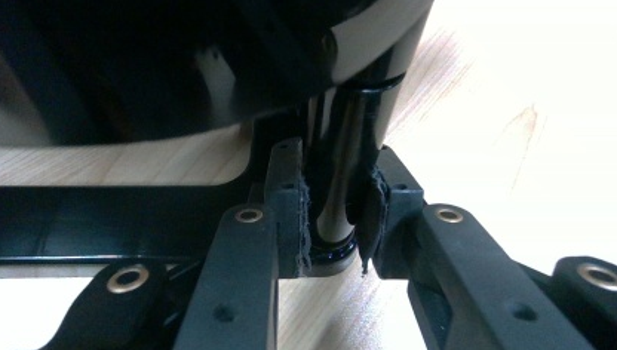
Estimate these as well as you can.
the depth at the spot at pixel column 89, row 272 (centimetres)? Format: JSON
Answer:
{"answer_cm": 9}
the depth at the spot at pixel column 344, row 334 (centimetres)? Format: JSON
Answer:
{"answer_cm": 10}
the depth at the spot at pixel column 80, row 160 (centimetres)? Format: JSON
Answer:
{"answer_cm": 13}
